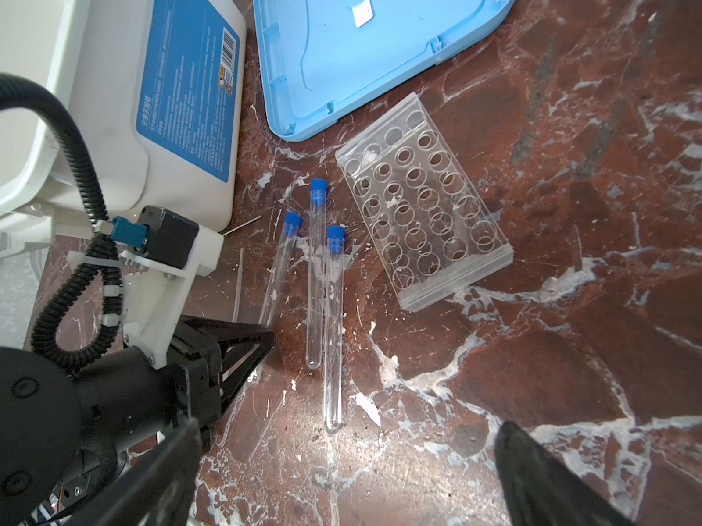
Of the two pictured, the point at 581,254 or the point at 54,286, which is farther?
the point at 54,286

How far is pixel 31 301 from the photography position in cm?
59.8

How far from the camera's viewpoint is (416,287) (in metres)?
0.202

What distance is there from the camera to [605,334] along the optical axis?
179 millimetres

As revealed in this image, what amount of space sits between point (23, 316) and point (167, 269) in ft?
2.290

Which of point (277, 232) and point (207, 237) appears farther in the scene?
point (277, 232)

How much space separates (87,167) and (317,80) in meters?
0.232

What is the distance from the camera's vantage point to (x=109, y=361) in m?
0.180

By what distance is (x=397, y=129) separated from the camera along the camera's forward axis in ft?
0.752

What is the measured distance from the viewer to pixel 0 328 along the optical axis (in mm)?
564

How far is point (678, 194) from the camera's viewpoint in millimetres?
176

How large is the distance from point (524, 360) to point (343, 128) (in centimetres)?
24.0

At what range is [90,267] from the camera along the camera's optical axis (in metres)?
0.161

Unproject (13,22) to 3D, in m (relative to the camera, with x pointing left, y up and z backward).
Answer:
(0.383, 0.256, -0.328)

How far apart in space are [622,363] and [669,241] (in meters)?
0.071

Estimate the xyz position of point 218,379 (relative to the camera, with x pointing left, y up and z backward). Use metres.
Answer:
(0.092, -0.076, -0.203)

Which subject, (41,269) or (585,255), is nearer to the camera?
(585,255)
